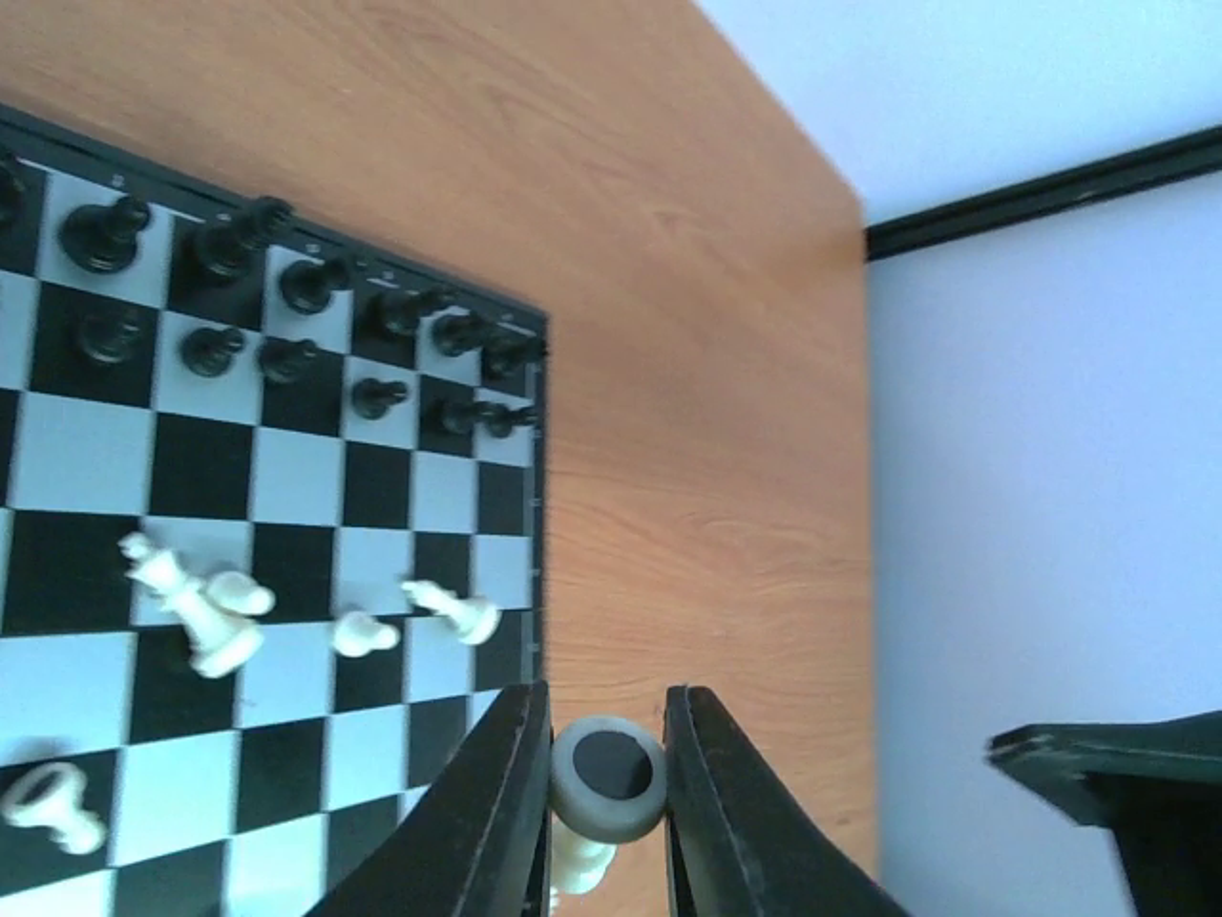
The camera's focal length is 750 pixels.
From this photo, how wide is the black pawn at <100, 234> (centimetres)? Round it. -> About 2 cm across.
